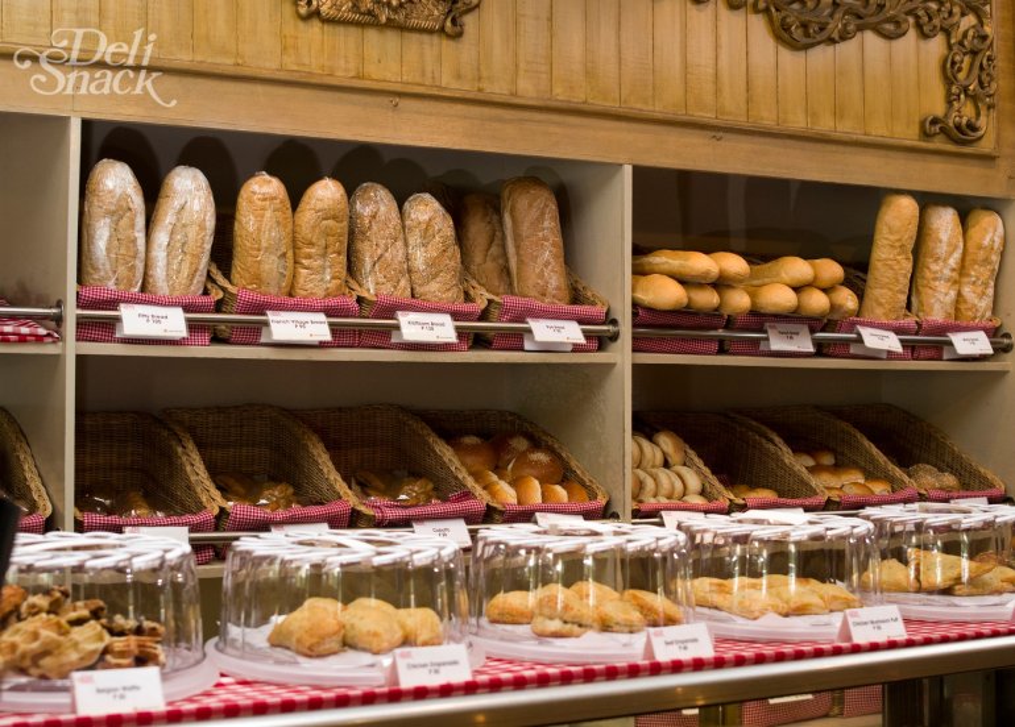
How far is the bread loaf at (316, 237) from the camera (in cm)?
274.4
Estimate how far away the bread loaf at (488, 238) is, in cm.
311.9
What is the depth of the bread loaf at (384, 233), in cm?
285.7
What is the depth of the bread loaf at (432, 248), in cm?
289.6
